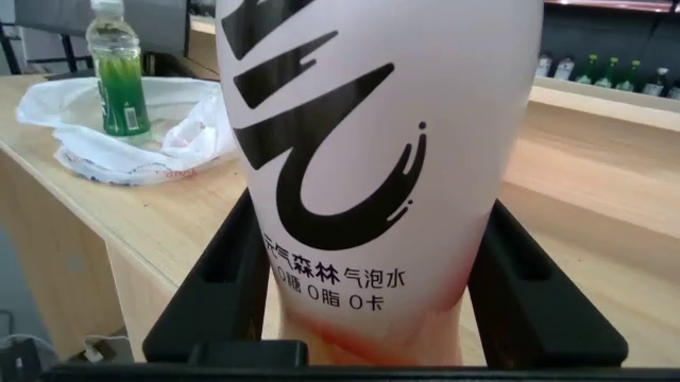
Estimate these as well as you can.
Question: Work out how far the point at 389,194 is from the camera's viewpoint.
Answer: approx. 2.7 inches

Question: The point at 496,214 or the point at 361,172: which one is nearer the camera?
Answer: the point at 361,172

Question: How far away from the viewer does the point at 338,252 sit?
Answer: approx. 2.9 inches

